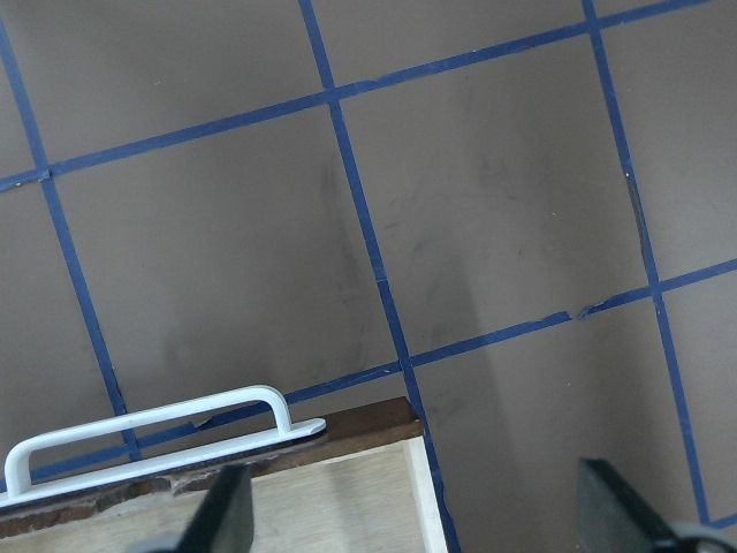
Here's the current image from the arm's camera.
Where do I need to move, side to side and up and down, to be pointing at the white handle @ (x=21, y=490)?
Left 21.5 cm / down 7.8 cm.
After going 20 cm forward, am I still short of the white handle @ (x=21, y=490)? (Y/N)
N.
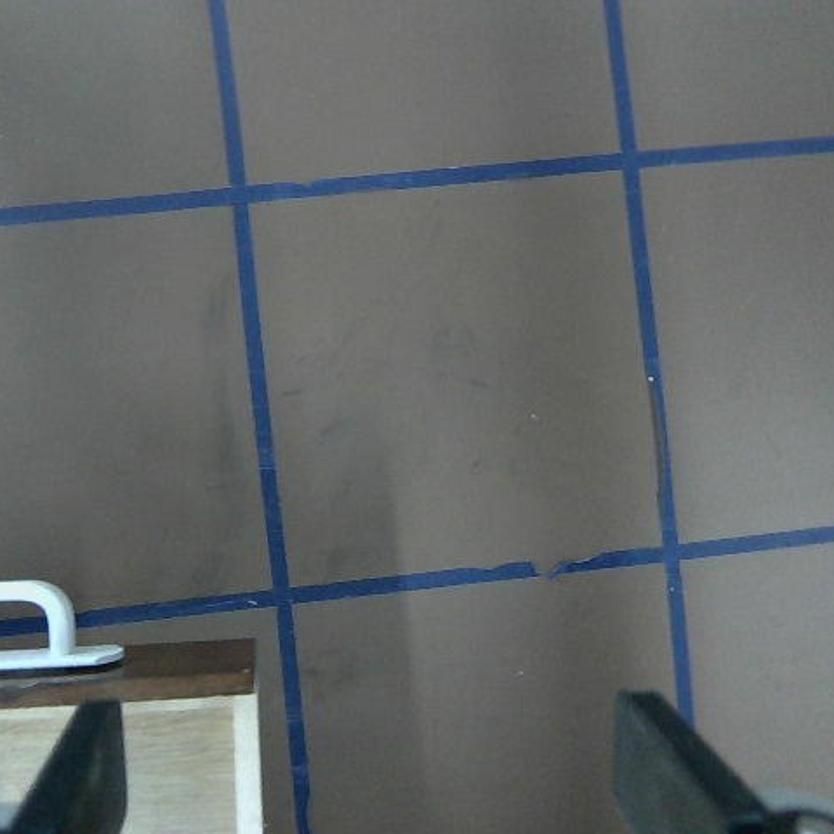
After going 10 cm forward, am I still short of the white handle @ (x=35, y=591)? (Y/N)
Y.
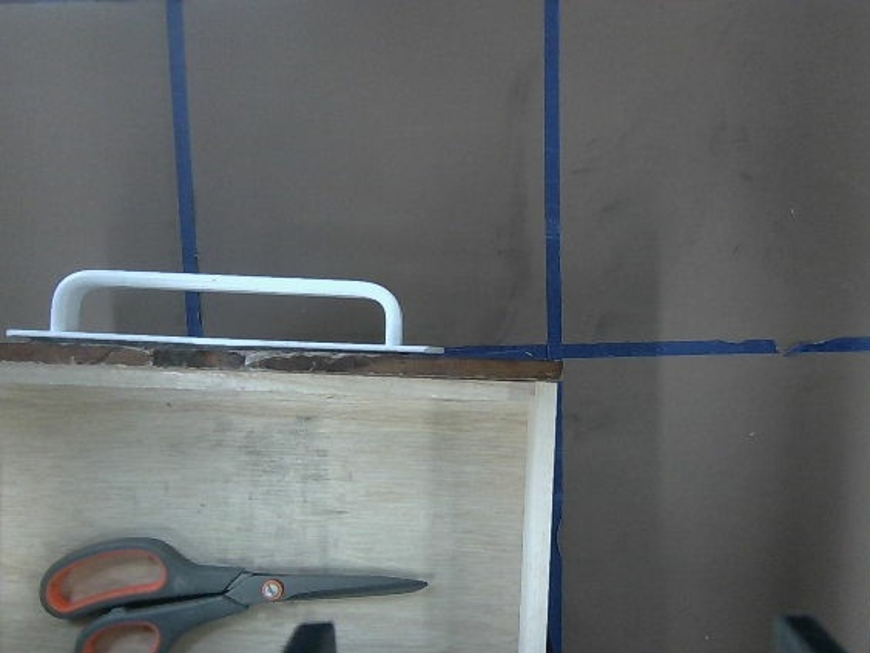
After going 8 cm forward, am I still short of the white handle @ (x=67, y=301)? (Y/N)
Y.
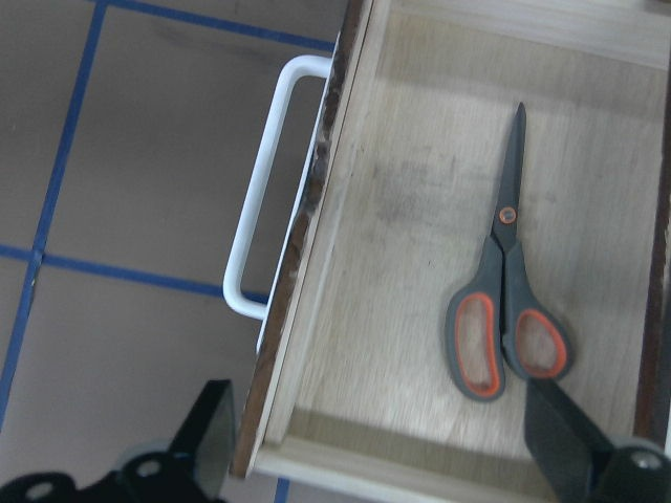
After going 8 cm forward, am I still short of the scissors @ (x=499, y=296)? (Y/N)
Y.
